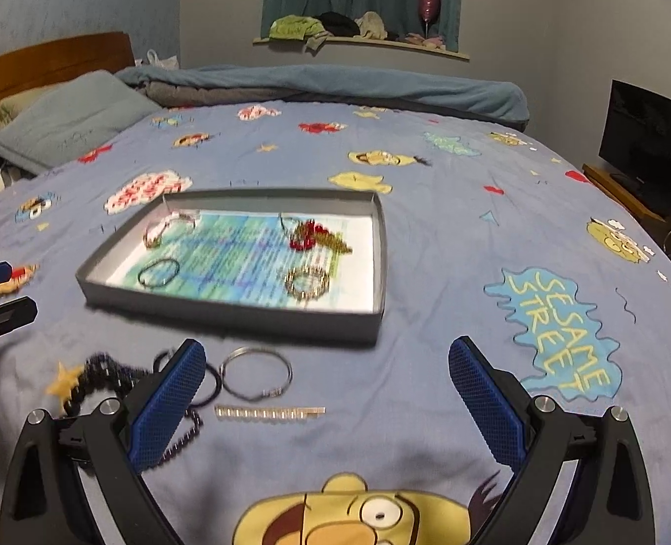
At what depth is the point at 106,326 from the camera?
0.218 metres

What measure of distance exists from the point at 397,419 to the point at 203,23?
269.2 centimetres

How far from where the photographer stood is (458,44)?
1.631 metres

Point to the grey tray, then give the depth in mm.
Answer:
(229, 313), 209 mm

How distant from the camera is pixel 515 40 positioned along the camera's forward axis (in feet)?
4.849

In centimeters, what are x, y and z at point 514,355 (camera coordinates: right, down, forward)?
(14.3, 6.8, 20.7)

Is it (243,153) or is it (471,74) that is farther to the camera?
(471,74)

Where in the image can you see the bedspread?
[452,211]

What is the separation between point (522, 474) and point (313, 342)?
183 millimetres

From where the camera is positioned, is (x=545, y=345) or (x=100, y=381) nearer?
(x=100, y=381)

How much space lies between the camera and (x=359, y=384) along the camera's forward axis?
19.1 cm

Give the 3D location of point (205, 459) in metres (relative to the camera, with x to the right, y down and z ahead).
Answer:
(-0.075, 0.112, 0.143)

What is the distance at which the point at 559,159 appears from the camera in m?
0.668

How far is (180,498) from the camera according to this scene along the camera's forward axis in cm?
12.3

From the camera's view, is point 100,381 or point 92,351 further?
point 92,351

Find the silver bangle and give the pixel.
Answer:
[256,373]

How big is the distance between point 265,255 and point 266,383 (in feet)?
0.489

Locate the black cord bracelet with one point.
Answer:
(209, 382)

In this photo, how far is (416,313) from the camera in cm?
24.3

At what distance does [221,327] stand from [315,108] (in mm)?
965

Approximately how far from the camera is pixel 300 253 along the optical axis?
0.308m
